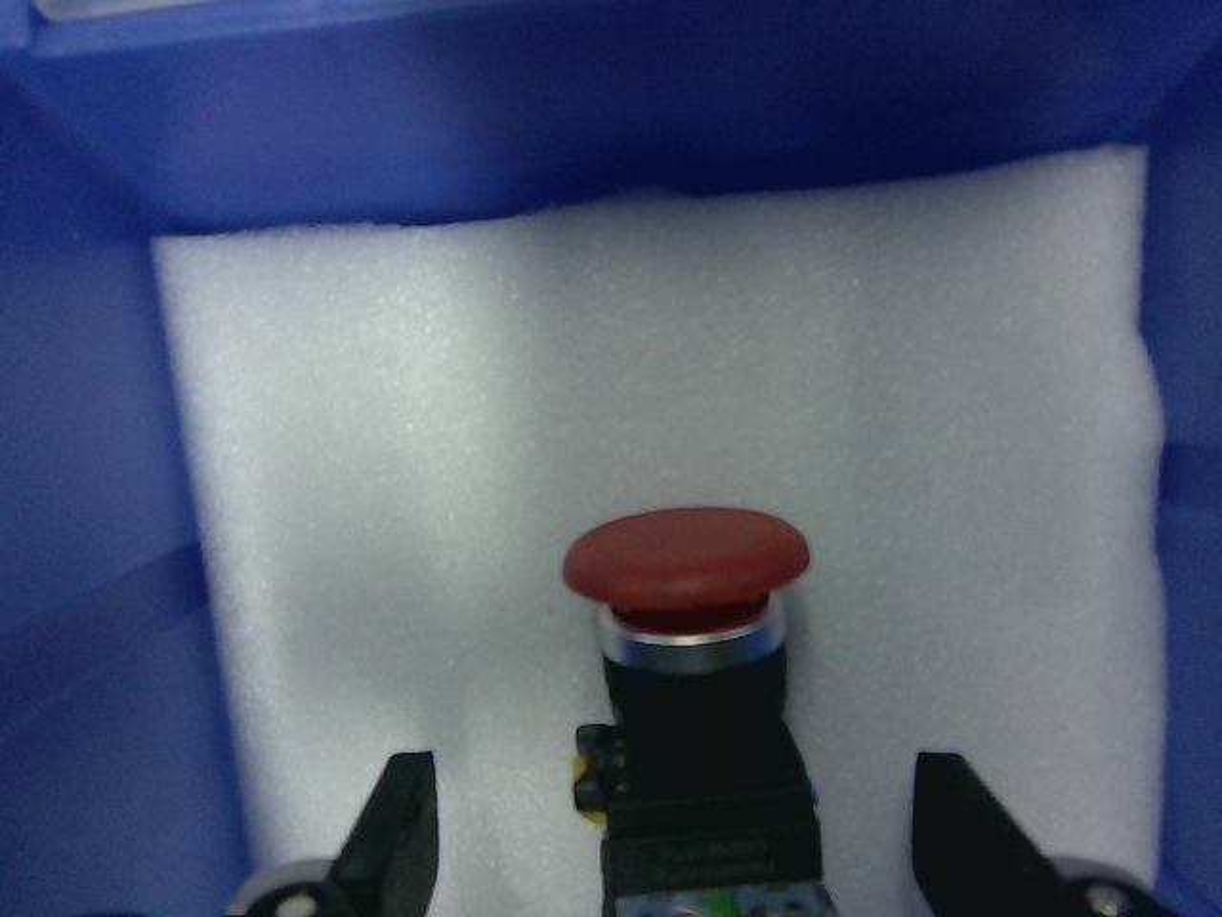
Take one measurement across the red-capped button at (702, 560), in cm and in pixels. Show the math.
True span ≈ 3.7 cm
Edge pixels: (566, 560), (808, 560)
Apparent span = 808 - 566 = 242 px
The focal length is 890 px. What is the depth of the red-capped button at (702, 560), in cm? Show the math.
Depth = focal length * true span / apparent span = 890 * 3.7 / 242 = 13.6 cm
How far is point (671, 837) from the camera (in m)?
0.135
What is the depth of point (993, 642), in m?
0.165
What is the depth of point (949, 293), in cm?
15.7
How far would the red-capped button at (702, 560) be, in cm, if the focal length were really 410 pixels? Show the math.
Depth = focal length * true span / apparent span = 410 * 3.7 / 242 = 6.3 cm
